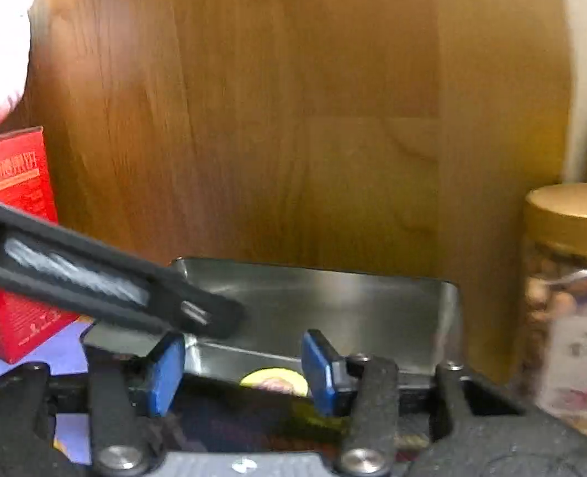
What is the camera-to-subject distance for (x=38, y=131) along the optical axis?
0.30m

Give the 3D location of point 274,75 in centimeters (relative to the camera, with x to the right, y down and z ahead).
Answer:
(-1.2, -12.0, 28.6)

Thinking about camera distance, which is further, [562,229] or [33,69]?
[33,69]

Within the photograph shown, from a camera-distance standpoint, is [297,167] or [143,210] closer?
[297,167]

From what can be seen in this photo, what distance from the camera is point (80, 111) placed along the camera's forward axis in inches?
14.01

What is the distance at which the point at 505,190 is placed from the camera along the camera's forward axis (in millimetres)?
265

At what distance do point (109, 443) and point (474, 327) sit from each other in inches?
12.45

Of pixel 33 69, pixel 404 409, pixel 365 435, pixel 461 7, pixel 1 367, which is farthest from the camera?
pixel 33 69

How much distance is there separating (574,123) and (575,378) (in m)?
0.17

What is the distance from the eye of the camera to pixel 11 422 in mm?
54

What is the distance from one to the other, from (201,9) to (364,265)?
242 mm

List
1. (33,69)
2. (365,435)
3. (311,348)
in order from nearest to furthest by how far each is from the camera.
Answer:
(365,435) → (311,348) → (33,69)

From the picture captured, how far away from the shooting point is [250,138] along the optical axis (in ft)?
1.03

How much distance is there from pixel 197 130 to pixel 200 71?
1.95 inches

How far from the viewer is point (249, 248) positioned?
358mm

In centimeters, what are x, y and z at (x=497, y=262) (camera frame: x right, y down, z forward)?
(15.7, 1.8, 28.8)

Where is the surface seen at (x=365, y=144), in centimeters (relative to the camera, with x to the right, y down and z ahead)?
(5.3, -6.7, 28.7)

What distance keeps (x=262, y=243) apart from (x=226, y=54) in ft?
0.52

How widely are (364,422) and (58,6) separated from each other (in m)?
0.44

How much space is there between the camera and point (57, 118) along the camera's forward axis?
14.35 inches

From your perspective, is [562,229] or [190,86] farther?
[190,86]

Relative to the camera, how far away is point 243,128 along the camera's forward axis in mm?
313

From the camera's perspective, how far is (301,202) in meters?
0.32
